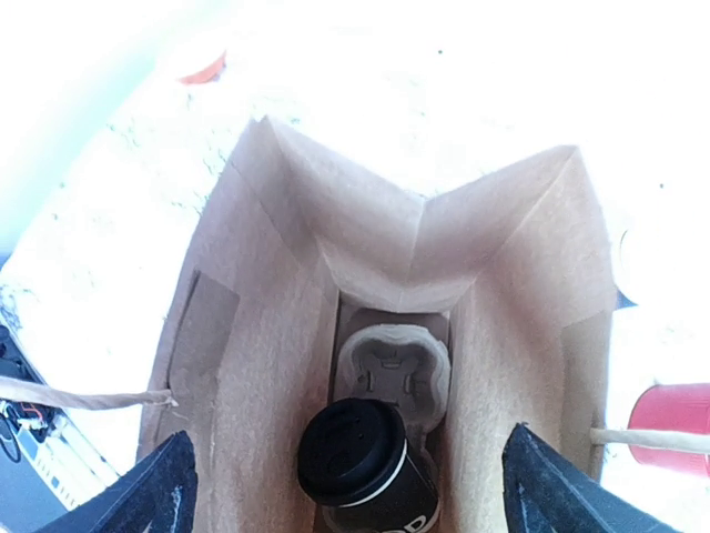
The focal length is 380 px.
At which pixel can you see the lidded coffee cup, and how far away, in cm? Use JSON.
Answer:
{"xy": [353, 450], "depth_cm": 23.6}

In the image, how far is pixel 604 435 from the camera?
3.31 inches

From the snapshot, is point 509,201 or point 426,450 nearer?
point 509,201

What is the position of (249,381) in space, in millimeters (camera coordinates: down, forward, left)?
(50, 154, 41)

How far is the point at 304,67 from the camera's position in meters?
0.518

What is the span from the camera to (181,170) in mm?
475

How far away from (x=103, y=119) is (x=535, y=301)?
2.307 ft

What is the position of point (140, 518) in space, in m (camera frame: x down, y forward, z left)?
(0.055, 0.062, 0.044)

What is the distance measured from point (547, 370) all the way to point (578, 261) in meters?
0.049

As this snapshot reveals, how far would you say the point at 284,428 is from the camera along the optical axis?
209 mm

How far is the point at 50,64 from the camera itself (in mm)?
409

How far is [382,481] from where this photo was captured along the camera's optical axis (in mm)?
223

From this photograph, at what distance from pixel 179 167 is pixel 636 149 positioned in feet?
2.171

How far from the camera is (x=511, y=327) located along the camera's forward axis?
18.0 centimetres

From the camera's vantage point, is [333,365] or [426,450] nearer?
[426,450]

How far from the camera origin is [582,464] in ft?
0.298

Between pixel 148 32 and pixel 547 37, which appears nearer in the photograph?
pixel 547 37

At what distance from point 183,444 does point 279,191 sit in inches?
3.96
